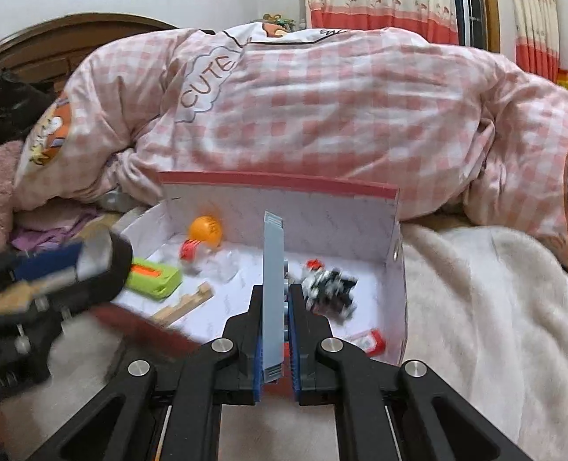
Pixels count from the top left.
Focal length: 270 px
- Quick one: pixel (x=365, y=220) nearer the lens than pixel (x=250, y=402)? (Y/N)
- N
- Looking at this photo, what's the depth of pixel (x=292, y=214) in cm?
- 27.9 cm
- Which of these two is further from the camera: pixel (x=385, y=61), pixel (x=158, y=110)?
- Pixel (x=158, y=110)
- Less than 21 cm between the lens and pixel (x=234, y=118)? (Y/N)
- N
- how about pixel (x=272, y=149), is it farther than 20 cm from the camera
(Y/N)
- Y
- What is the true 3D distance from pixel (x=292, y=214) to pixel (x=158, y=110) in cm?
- 34.4 cm
